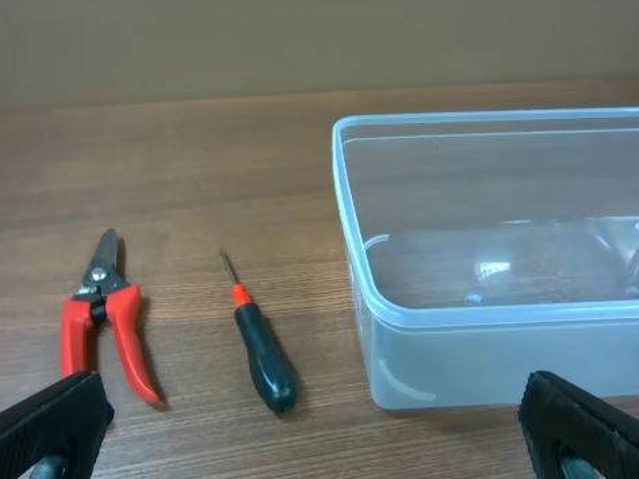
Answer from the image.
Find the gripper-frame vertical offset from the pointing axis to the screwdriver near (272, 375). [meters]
0.107 meters down

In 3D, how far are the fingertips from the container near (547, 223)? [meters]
roughly 0.347 meters

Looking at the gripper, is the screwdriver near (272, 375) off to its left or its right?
left

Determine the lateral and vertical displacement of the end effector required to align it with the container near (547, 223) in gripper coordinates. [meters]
0.198 meters right; 0.084 meters down

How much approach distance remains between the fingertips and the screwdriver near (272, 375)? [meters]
roughly 0.117 meters

